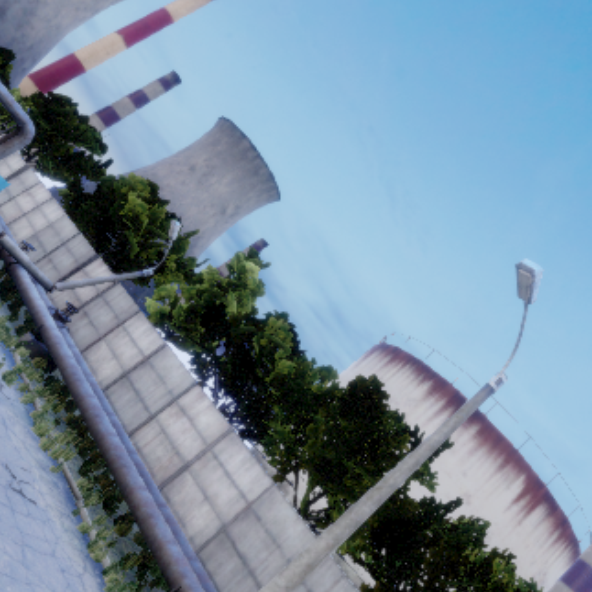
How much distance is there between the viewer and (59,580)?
39.5ft

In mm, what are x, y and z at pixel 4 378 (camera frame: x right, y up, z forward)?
(-7818, -2335, 18353)

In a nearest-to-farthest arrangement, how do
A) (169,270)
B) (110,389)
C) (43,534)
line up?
(43,534)
(110,389)
(169,270)

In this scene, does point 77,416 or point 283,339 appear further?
point 283,339

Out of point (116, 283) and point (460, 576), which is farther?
point (116, 283)

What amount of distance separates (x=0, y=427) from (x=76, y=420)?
201 inches

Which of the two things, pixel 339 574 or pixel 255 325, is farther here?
pixel 255 325

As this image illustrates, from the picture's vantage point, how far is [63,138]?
52.0 m

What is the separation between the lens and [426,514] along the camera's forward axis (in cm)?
1863

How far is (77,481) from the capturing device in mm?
16768

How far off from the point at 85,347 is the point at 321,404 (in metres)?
11.4

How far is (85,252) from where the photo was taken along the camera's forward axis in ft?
104

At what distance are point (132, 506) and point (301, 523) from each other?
4.44m

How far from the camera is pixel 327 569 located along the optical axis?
51.1 ft

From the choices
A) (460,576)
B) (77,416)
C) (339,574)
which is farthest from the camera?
(77,416)

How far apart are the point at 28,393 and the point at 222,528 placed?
670 centimetres

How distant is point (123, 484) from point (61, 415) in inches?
209

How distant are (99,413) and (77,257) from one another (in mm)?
14598

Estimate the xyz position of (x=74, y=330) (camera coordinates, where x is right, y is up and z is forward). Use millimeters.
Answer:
(-9110, -1539, 27721)

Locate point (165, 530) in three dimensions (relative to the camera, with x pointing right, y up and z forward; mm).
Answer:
(-2981, -5754, 15174)

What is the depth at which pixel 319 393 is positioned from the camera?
2094cm

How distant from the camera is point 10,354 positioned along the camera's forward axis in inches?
831

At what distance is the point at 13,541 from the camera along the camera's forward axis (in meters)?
11.7
